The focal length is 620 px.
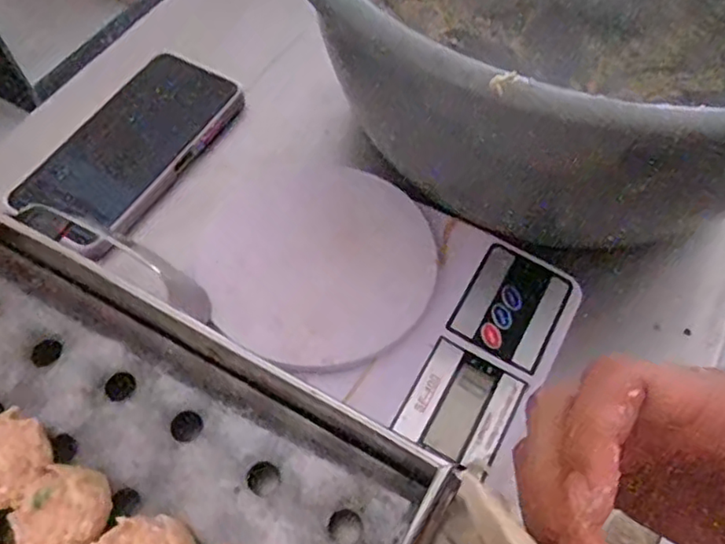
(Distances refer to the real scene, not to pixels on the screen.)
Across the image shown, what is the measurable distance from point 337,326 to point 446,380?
6.6 centimetres

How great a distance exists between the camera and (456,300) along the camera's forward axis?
0.359 m

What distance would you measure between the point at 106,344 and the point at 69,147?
0.173 meters

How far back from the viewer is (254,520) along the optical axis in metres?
0.304

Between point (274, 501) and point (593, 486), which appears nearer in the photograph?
point (593, 486)

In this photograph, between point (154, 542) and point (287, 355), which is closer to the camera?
point (154, 542)

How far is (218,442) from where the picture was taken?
0.321 meters

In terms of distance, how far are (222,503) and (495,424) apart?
5.74 inches

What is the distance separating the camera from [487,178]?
36.3cm

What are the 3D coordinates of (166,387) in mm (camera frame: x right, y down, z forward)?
(-105, 63, 337)

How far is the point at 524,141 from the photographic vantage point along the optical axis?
1.090ft

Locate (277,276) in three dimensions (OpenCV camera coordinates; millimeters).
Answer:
(-47, 3, 349)

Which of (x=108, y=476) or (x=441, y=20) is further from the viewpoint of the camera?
(x=441, y=20)

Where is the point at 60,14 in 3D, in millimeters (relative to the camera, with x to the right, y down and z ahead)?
(-834, -711, 1817)

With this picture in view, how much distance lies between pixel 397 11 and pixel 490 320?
0.904ft

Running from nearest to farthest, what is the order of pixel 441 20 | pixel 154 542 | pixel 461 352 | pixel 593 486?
pixel 593 486 → pixel 154 542 → pixel 461 352 → pixel 441 20

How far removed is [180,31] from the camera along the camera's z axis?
20.29 inches

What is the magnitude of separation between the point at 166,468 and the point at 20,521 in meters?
0.066

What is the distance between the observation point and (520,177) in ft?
1.159

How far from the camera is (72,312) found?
362 mm

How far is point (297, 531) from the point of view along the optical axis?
0.300 metres

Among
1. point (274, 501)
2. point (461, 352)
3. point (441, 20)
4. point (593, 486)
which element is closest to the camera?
point (593, 486)

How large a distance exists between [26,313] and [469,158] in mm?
267
